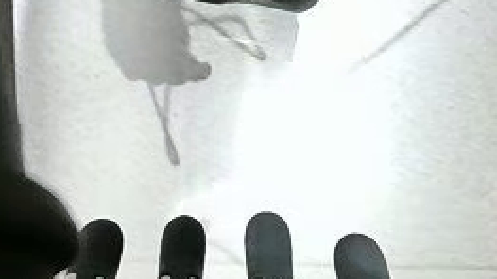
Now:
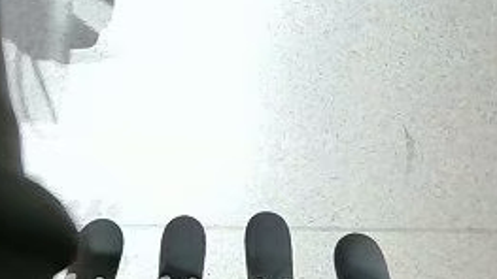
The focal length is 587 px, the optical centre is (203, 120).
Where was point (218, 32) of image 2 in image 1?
[410, 64]
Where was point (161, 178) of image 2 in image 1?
[355, 213]
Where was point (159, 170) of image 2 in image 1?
[353, 206]
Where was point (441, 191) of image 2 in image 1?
out of view
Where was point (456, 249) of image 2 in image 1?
out of view
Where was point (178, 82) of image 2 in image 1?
[369, 116]
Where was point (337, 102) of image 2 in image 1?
out of view
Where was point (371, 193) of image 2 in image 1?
out of view
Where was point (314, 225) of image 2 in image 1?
out of view
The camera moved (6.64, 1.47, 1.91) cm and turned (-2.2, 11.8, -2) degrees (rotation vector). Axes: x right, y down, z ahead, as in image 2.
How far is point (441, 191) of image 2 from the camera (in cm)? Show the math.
In image 1: out of view, so can't triangulate
Estimated depth: about 66.5 cm
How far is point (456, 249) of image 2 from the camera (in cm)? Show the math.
In image 1: out of view, so can't triangulate
Estimated depth: about 68.0 cm
